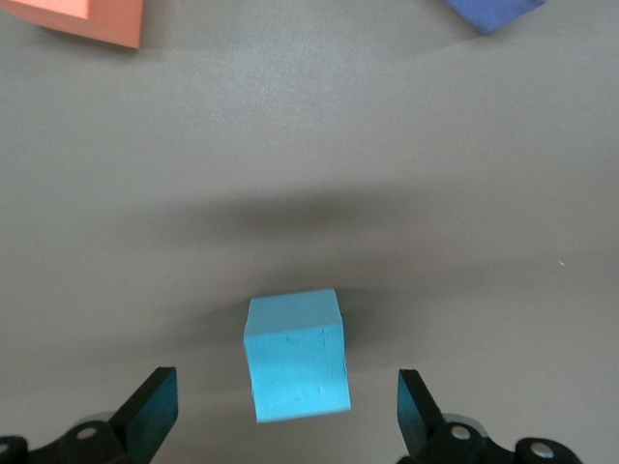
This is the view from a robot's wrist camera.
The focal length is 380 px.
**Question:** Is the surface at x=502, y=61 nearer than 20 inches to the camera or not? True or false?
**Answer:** true

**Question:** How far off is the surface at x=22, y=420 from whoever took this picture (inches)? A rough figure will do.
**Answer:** 11 inches

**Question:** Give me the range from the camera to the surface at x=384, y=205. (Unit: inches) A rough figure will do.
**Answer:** 10 inches

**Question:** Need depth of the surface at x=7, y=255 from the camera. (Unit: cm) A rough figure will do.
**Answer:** 25 centimeters

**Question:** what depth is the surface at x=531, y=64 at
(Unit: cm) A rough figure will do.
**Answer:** 25 centimeters

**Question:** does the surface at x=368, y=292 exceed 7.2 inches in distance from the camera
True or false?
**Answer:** true

